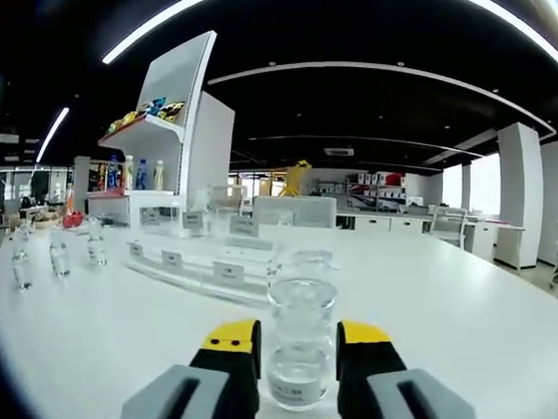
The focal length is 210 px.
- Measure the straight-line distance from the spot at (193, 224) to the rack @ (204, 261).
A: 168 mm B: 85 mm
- B: 85 mm
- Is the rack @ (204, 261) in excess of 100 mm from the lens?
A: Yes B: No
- A: Yes
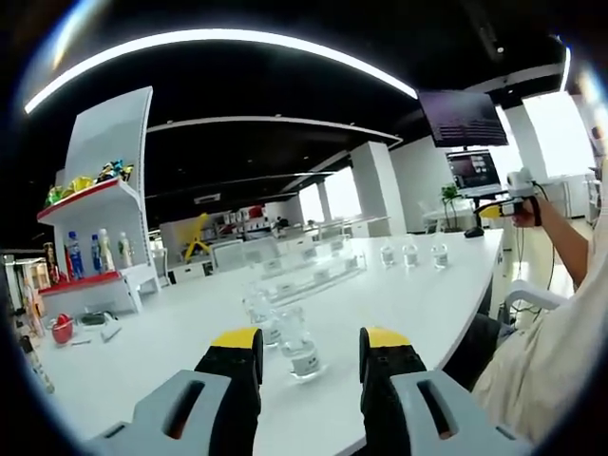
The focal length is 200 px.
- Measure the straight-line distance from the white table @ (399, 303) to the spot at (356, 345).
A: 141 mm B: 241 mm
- A: 141 mm
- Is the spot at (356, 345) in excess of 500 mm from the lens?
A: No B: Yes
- A: No
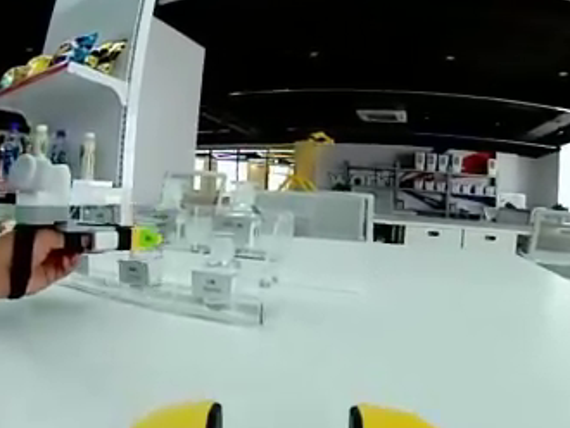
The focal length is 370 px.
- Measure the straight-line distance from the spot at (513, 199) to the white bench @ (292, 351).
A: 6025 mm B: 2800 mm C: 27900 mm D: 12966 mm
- A: 6025 mm
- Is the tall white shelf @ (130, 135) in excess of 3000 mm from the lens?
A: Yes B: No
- B: No
